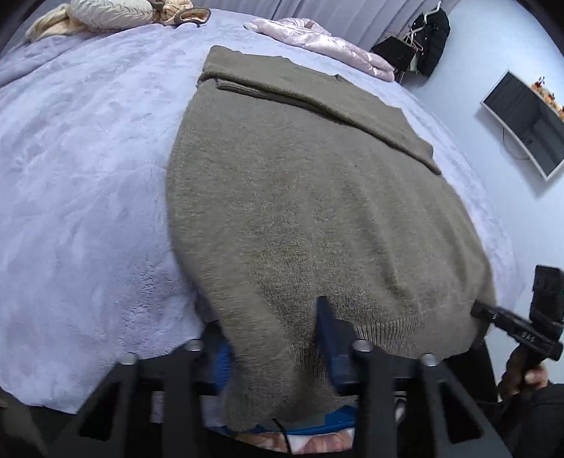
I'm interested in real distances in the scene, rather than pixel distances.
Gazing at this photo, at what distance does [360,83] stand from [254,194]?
55.8 centimetres

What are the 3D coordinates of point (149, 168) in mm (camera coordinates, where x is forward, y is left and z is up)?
(119, 81, 39)

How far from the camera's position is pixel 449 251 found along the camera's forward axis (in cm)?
19.7

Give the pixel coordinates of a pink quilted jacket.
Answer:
[324,41]

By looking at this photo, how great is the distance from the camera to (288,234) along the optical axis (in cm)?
12.7

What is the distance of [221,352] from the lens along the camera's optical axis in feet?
0.249

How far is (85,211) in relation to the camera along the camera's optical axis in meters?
0.090

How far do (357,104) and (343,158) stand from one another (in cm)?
21.8

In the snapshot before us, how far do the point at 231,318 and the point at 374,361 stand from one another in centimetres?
5.9

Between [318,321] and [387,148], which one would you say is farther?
[387,148]

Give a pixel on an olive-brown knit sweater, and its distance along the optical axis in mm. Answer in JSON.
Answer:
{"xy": [307, 198], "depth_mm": 149}

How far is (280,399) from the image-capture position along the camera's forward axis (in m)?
0.081

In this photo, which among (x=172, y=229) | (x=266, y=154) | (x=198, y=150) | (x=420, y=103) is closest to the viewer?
(x=172, y=229)

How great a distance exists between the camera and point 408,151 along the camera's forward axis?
0.295 metres

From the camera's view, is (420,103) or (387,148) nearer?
(387,148)

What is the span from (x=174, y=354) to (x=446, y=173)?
19.52 inches

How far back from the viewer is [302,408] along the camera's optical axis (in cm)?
8.9

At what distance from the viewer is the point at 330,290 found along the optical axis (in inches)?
4.60

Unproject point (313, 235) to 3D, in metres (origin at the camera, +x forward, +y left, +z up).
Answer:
(0.133, -0.018, -0.004)

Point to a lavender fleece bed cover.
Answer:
(75, 176)
